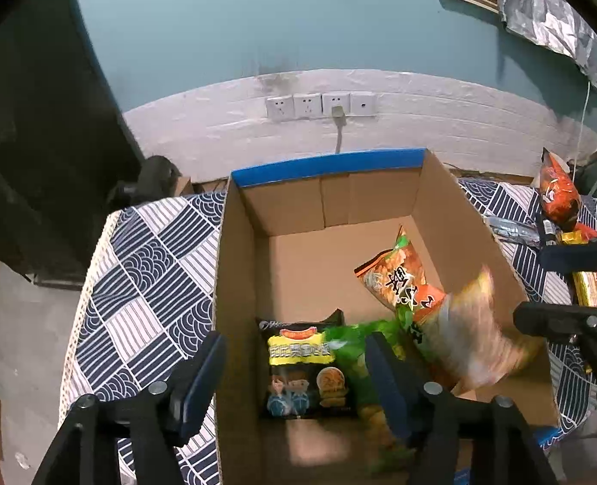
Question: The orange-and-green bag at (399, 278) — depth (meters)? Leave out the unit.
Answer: 0.227

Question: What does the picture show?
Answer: It shows black robot grippers around an open cardboard box holding colourful snack packets, on a table with a patterned cloth.

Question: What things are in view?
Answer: In view are a cardboard box, several snack packets, a patterned tablecloth, wall sockets, a piece of foil and black robot grippers.

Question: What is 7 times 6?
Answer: Seven times six is 42.

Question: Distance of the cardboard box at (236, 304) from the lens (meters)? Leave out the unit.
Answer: 0.213

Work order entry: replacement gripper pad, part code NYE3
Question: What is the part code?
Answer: The part code is NYE3.

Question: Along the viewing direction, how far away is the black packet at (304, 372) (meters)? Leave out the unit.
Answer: 0.201

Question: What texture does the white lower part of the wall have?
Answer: Brick

